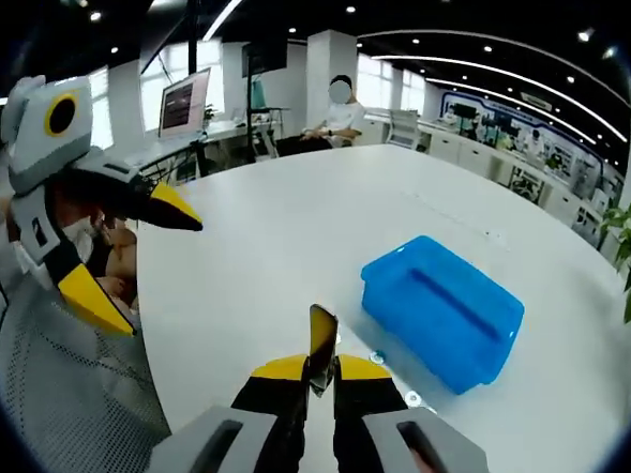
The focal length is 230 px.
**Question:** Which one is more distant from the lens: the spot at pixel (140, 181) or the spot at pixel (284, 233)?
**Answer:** The spot at pixel (284, 233).

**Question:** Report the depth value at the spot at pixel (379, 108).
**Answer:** About 452.3 centimetres.

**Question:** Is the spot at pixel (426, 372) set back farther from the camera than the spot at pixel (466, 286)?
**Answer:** No.

